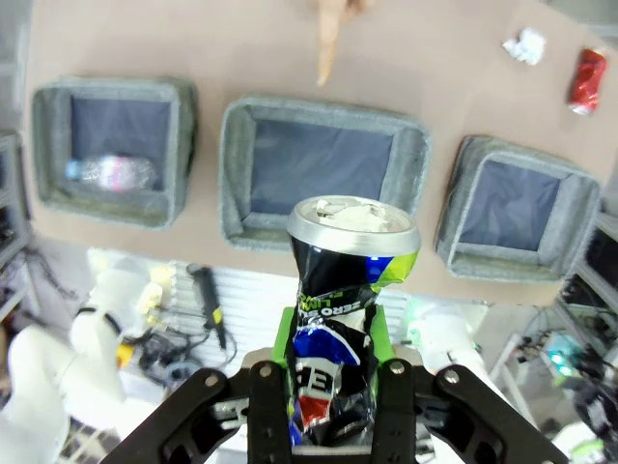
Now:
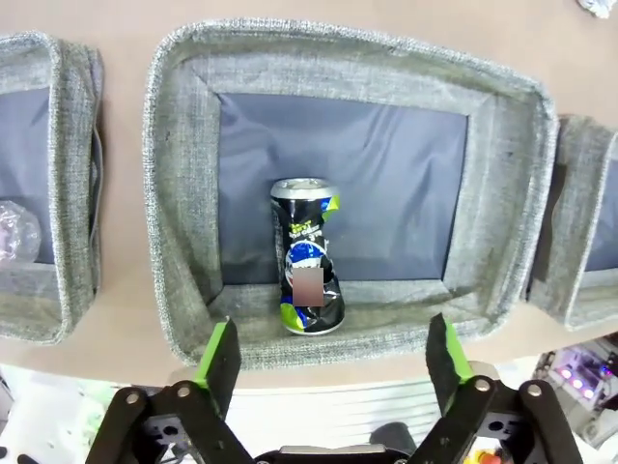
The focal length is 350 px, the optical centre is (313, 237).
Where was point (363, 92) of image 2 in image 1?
[329, 121]
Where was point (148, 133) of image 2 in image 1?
[222, 144]
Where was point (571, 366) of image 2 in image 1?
[560, 354]
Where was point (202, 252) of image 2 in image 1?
[241, 193]
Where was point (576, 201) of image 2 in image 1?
[463, 193]
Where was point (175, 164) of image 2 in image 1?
[232, 151]
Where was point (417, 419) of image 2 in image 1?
hidden
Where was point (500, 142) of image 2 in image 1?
[412, 152]
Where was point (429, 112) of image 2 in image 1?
[367, 133]
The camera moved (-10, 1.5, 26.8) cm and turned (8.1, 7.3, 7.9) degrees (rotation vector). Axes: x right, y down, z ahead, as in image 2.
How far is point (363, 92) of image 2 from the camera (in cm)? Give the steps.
Same point in image 1: (329, 121)
Lens distortion: too large to triangulate
Depth by eye ≈ 25.6 cm
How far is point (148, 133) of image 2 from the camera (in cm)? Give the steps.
Same point in image 1: (222, 144)
Lens distortion: too large to triangulate
Depth by eye ≈ 16.3 cm
